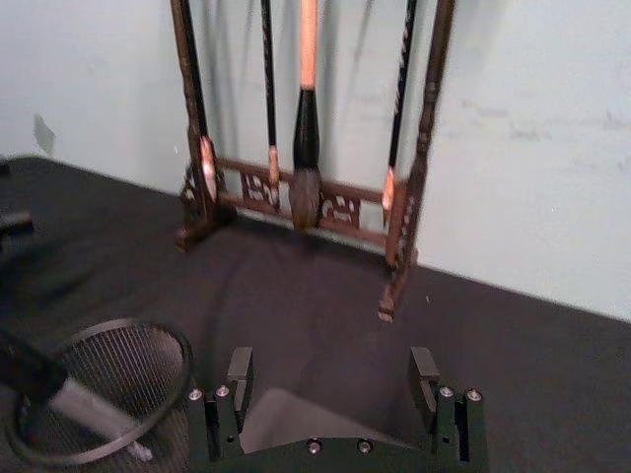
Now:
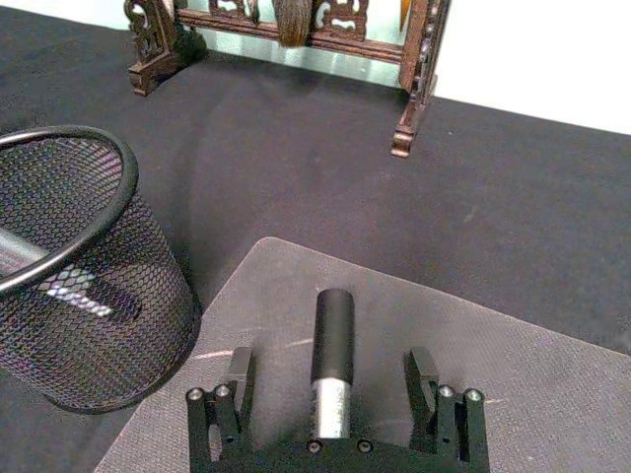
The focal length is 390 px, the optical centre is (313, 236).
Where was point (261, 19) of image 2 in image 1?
[281, 208]
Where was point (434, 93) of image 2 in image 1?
[416, 262]
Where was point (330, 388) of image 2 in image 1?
out of view
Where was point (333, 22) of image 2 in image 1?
[335, 215]
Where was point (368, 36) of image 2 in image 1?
[360, 227]
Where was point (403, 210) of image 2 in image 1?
[385, 369]
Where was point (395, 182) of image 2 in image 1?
[380, 344]
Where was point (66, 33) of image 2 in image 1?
[127, 195]
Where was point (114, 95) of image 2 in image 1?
[160, 251]
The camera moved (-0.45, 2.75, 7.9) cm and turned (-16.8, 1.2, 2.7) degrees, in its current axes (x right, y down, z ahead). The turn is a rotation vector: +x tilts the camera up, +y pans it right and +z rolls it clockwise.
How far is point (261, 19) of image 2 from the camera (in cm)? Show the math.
Same point in image 1: (281, 208)
Lens distortion: small
Corrected for the turn = (281, 208) rotated by (16.8, -1.2, -2.7) degrees = (266, 89)
Parallax in y = 89 - 19 = 70 px
Pixels from centre = 89 - 236 = -147 px
Depth = (focal length * move down - pixels from centre * move ahead) / parallax = (390 * 2.75 - (-147) * 7.9) / 70 = (1072.5 - (-1161.3)) / 70 = 2233.8 / 70 = 31.9 cm
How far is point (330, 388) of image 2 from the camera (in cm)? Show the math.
Same point in image 1: out of view, so can't triangulate
Estimated depth ≈ 16.7 cm
